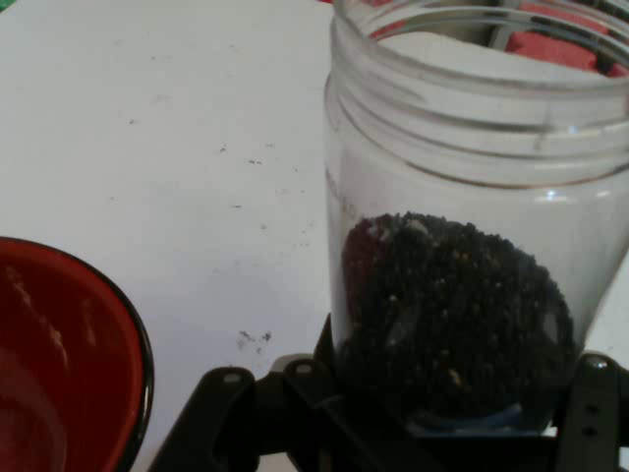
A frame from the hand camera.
how far between the empty red bowl at 59,353 and pixel 61,448

40 mm

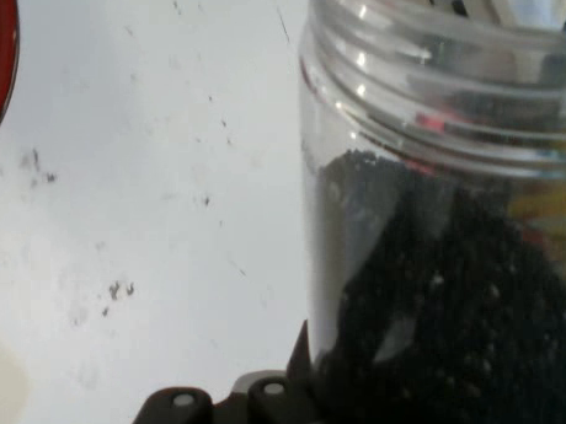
how far between pixel 188,240 and pixel 265,338

89 mm

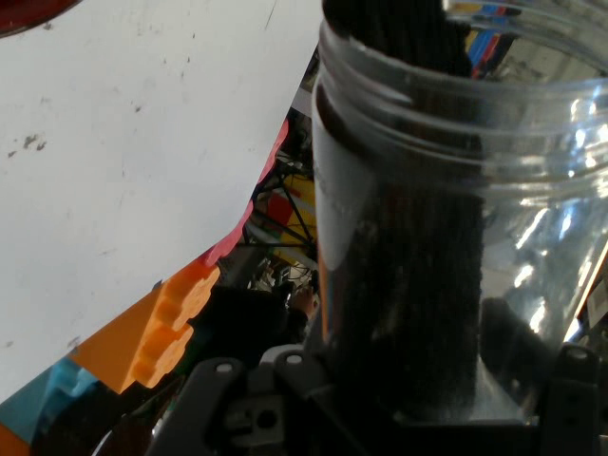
how far between pixel 151,265 and the orange block at 176,328

448 mm

